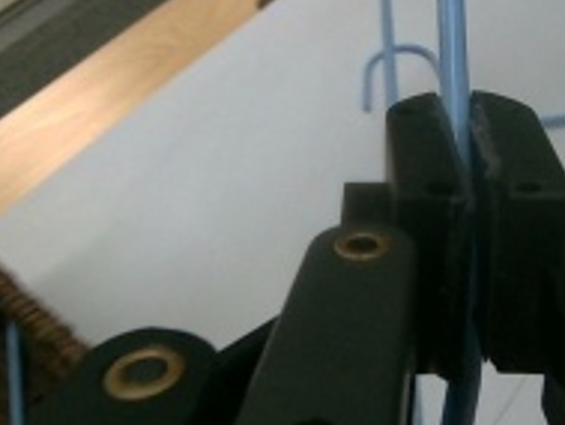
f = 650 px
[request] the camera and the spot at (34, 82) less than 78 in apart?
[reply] Yes
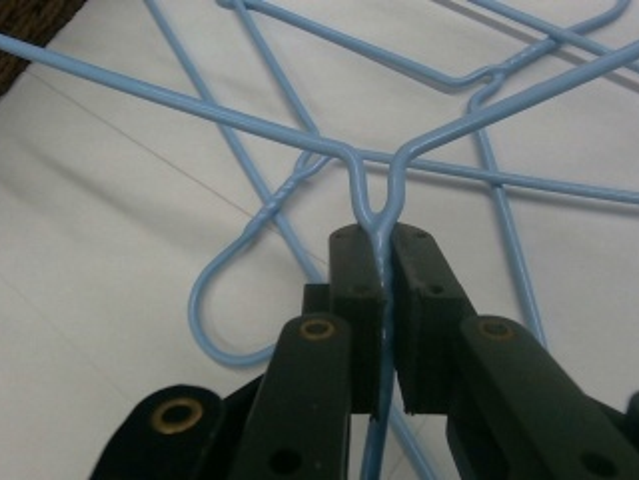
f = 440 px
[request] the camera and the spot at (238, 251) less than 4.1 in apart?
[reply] No
